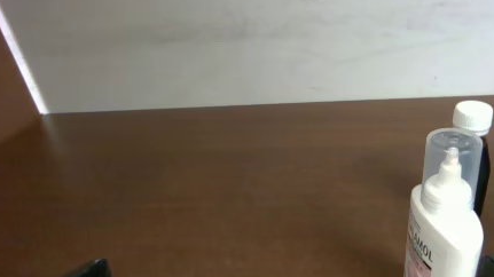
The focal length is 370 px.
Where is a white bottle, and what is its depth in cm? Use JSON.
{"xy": [446, 230], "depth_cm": 21.6}
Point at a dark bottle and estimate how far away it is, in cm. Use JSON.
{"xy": [473, 111], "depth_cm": 30.5}
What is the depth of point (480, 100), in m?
0.585
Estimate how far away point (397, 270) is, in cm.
31.0
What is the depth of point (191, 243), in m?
0.359
